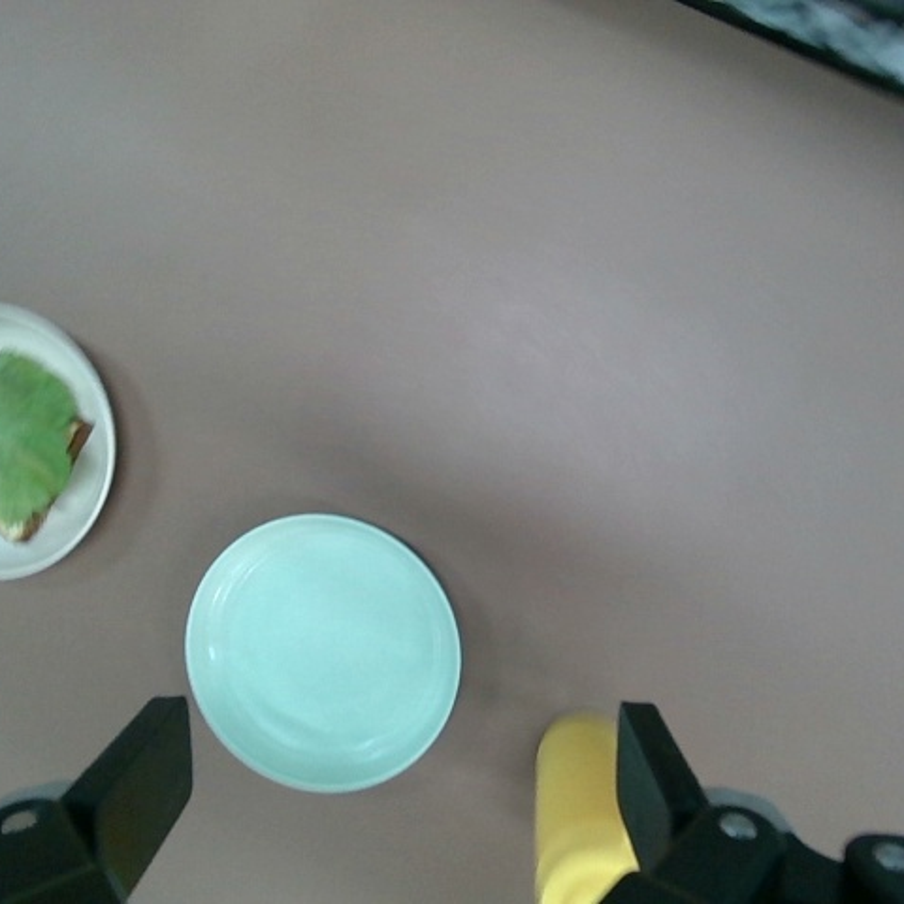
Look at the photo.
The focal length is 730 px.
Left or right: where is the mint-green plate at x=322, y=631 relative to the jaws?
Left.

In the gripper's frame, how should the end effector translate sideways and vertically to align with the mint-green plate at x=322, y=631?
Left by 8.4 centimeters, down by 10.9 centimeters.

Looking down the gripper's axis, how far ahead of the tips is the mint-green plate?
35.2 centimeters.

